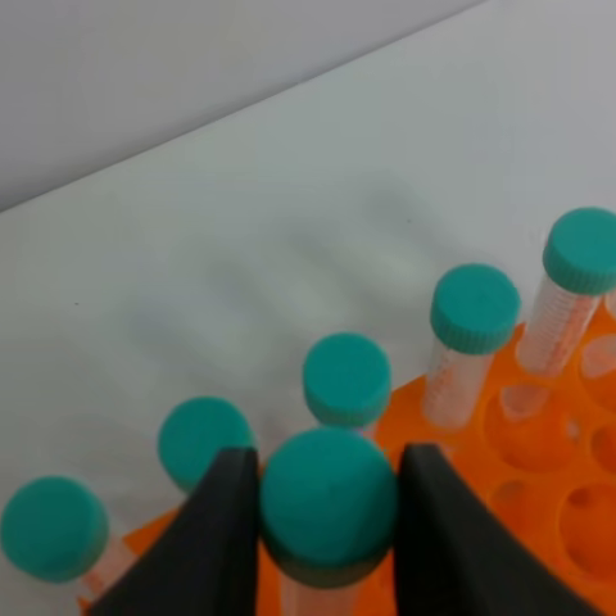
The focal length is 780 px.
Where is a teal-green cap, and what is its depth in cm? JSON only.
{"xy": [54, 520], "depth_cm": 16.8}
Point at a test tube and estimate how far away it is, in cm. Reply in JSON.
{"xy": [329, 503], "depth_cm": 10.8}
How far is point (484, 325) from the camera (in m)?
0.19
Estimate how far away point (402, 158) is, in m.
0.37
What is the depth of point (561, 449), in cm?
24.9
